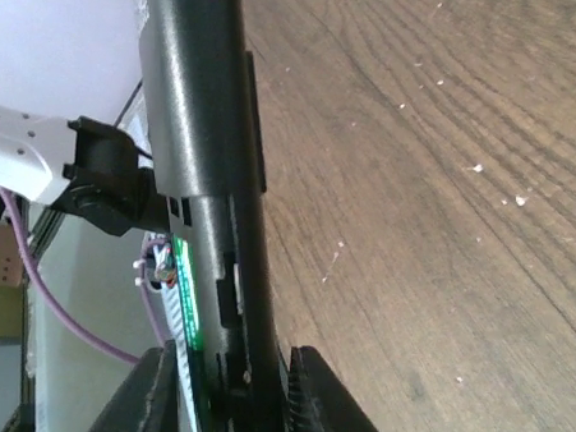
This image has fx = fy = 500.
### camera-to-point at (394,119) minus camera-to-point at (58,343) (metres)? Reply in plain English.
Something like -0.383 m.

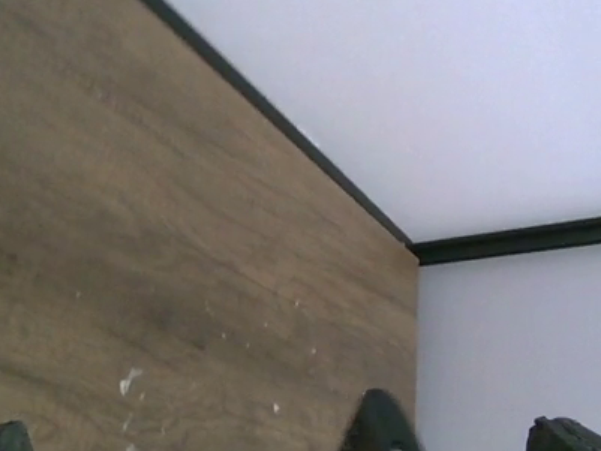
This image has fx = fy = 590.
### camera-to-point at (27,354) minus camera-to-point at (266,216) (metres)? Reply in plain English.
Something like -0.232 m.

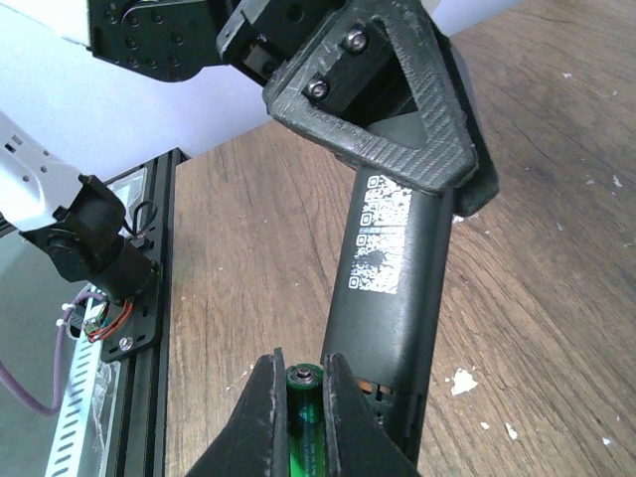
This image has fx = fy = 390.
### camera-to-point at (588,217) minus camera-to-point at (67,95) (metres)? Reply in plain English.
Something like -0.271 m.

